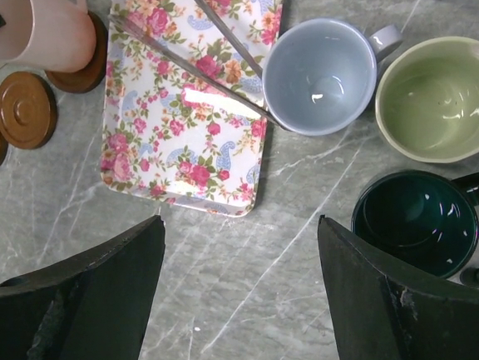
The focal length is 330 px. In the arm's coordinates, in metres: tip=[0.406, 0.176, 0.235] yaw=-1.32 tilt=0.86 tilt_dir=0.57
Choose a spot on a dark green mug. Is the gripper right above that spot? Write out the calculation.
Dark green mug: pixel (417, 215)
Where the gripper would land: (317, 186)
Offset right in the image: about 0.097 m
Offset up in the image: about -0.025 m
Image right, in the arm's axes = (cos(yaw), sin(yaw)) = (cos(-1.32), sin(-1.32)) = (0.248, -0.969)
Image up, in the arm's axes = (-sin(yaw), cos(yaw)) = (0.969, 0.248)
Move = offset right * image right + offset up * image up = 0.097 * (0.248, -0.969) + (-0.025) * (0.969, 0.248) = (0.000, -0.100) m
Goal = tip + move = (0.406, 0.176) + (0.000, -0.100) = (0.406, 0.076) m
Length of the move = sqrt(0.000^2 + (-0.100)^2) = 0.100 m
Lined up (within 0.02 m)? 0.100 >= 0.02, so no
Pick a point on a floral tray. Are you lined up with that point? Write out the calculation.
Floral tray: pixel (178, 150)
Where the gripper would land: (317, 186)
Offset right in the image: about -0.166 m
Offset up in the image: about 0.040 m
Image right, in the arm's axes = (cos(yaw), sin(yaw)) = (cos(-1.32), sin(-1.32)) = (0.248, -0.969)
Image up, in the arm's axes = (-sin(yaw), cos(yaw)) = (0.969, 0.248)
Move = offset right * image right + offset up * image up = -0.166 * (0.248, -0.969) + 0.040 * (0.969, 0.248) = (-0.002, 0.171) m
Goal = tip + move = (0.406, 0.176) + (-0.002, 0.171) = (0.404, 0.347) m
Length of the move = sqrt((-0.002)^2 + 0.171^2) = 0.171 m
Lined up (within 0.02 m)? 0.171 >= 0.02, so no
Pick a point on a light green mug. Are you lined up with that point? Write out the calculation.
Light green mug: pixel (444, 96)
Where the gripper would land: (317, 186)
Offset right in the image: about 0.116 m
Offset up in the image: about 0.088 m
Image right, in the arm's axes = (cos(yaw), sin(yaw)) = (cos(-1.32), sin(-1.32)) = (0.248, -0.969)
Image up, in the arm's axes = (-sin(yaw), cos(yaw)) = (0.969, 0.248)
Move = offset right * image right + offset up * image up = 0.116 * (0.248, -0.969) + 0.088 * (0.969, 0.248) = (0.114, -0.091) m
Goal = tip + move = (0.406, 0.176) + (0.114, -0.091) = (0.520, 0.085) m
Length of the move = sqrt(0.114^2 + (-0.091)^2) = 0.146 m
Lined up (within 0.02 m)? 0.146 >= 0.02, so no
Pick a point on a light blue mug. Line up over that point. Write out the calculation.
Light blue mug: pixel (321, 67)
Where the gripper would land: (317, 186)
Offset right in the image: about 0.009 m
Offset up in the image: about 0.111 m
Image right, in the arm's axes = (cos(yaw), sin(yaw)) = (cos(-1.32), sin(-1.32)) = (0.248, -0.969)
Image up, in the arm's axes = (-sin(yaw), cos(yaw)) = (0.969, 0.248)
Move = offset right * image right + offset up * image up = 0.009 * (0.248, -0.969) + 0.111 * (0.969, 0.248) = (0.110, 0.019) m
Goal = tip + move = (0.406, 0.176) + (0.110, 0.019) = (0.516, 0.195) m
Length of the move = sqrt(0.110^2 + 0.019^2) = 0.112 m
Lined up before the move (within 0.02 m)? 0.112 >= 0.02, so no
